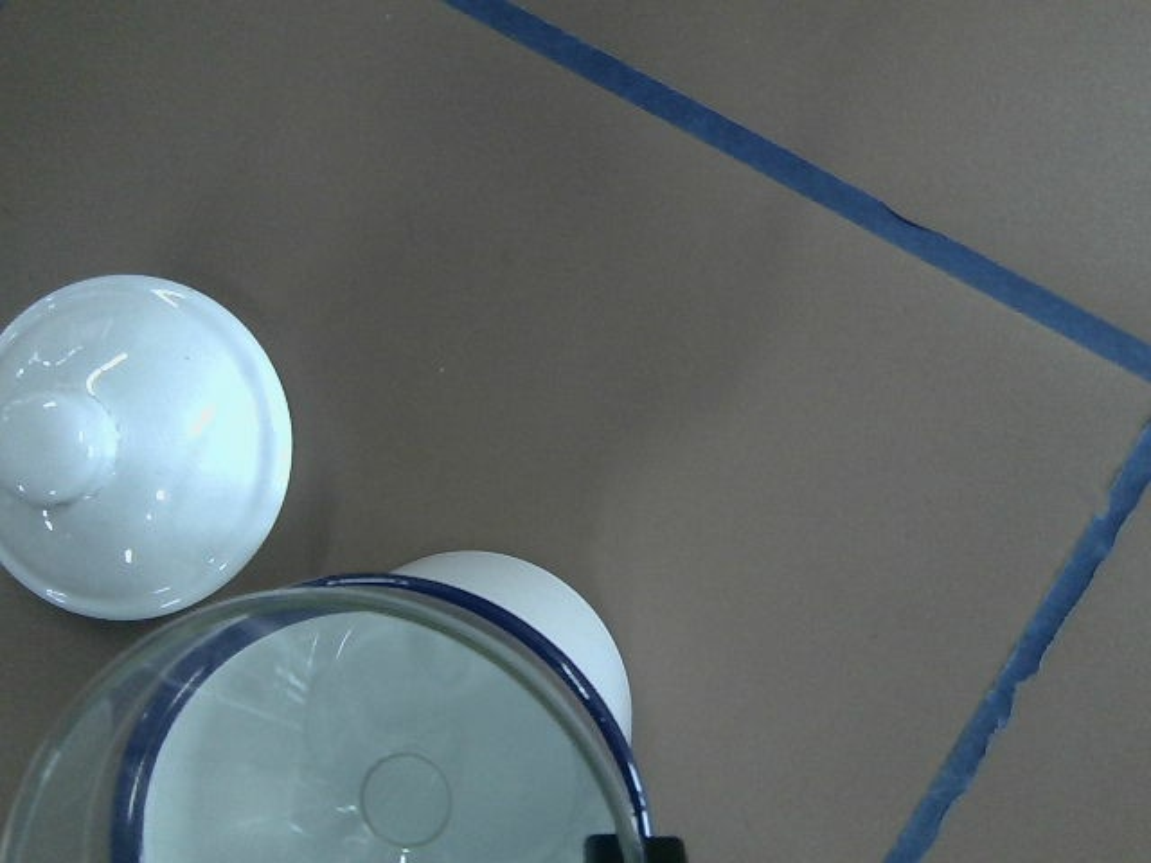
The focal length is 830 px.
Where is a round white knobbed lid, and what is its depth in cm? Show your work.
Pixel: (146, 427)
Edge pixels: (145, 277), (145, 617)
Apparent span = 617 - 277 = 340 px
Physical span ≈ 10.7 cm
Depth = focal length × physical span / apparent span = 830 × 10.7 / 340 = 26.1 cm
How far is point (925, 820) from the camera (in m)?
0.251
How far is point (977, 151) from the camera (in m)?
0.252
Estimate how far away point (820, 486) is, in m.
0.255
